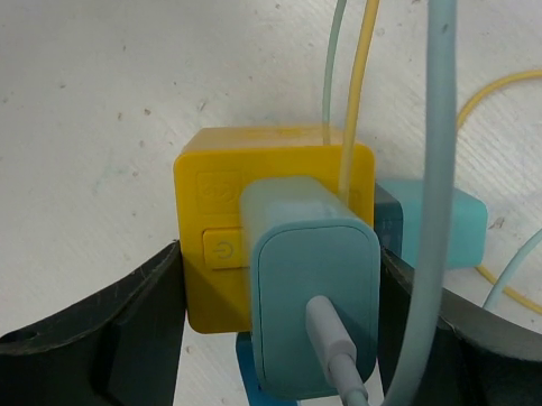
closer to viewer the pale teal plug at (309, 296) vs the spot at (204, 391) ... The pale teal plug at (309, 296).
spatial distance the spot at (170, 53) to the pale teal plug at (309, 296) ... 15.6cm.
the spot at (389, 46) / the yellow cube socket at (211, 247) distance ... 12.0cm.
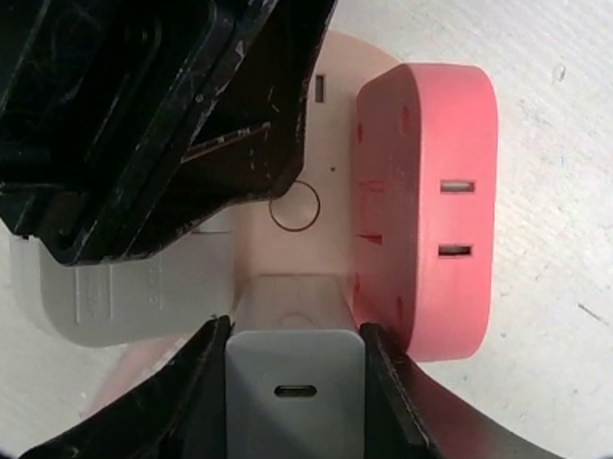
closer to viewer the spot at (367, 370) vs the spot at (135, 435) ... The spot at (135, 435).
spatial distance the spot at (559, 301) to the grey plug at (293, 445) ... 13.1cm.
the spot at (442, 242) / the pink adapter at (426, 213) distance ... 0.7cm.
